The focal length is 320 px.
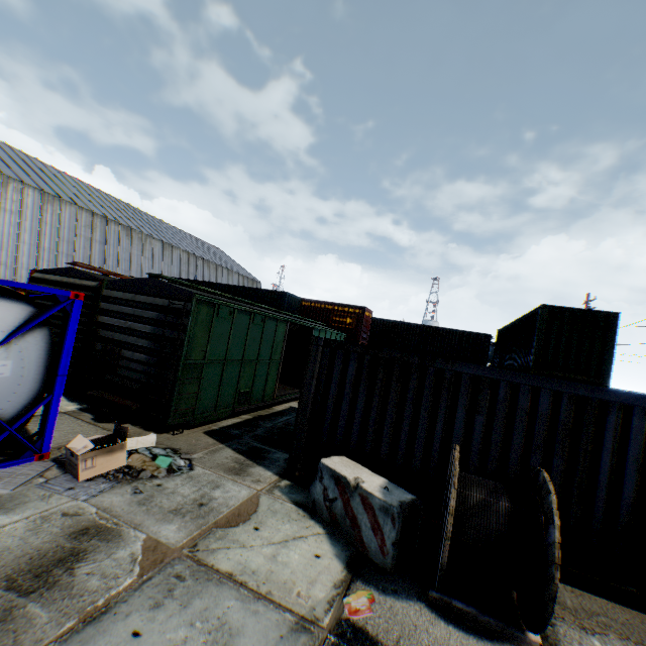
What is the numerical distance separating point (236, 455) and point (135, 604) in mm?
4112

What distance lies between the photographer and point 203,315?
27.1 feet

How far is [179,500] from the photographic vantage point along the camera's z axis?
206 inches

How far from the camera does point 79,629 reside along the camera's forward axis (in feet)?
9.62

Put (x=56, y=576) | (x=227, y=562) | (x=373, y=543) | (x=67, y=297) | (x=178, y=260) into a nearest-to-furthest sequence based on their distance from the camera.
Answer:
(x=56, y=576) < (x=227, y=562) < (x=373, y=543) < (x=67, y=297) < (x=178, y=260)

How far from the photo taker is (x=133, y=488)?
534 centimetres

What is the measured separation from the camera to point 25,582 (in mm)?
3293

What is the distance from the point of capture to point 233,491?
5.82m

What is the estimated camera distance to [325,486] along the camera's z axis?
5.50 meters

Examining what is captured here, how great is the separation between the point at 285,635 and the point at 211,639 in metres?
0.71

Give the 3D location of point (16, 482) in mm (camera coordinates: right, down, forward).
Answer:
(-4657, 2432, 4910)

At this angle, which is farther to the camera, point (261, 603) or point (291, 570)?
point (291, 570)

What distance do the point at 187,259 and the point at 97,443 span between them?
42.5m

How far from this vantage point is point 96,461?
5.37m

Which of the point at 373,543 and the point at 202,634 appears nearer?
the point at 202,634

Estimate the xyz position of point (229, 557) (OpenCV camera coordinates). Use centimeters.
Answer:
(-120, 302, 416)

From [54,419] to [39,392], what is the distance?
0.54m

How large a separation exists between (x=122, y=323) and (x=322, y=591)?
7.79m

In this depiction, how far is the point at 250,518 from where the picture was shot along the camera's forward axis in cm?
509

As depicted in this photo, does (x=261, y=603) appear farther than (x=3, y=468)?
No

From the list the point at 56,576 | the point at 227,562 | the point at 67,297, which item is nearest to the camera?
the point at 56,576

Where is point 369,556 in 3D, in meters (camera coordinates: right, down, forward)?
(0.68, 3.37, 4.65)

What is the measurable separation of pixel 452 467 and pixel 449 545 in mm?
887
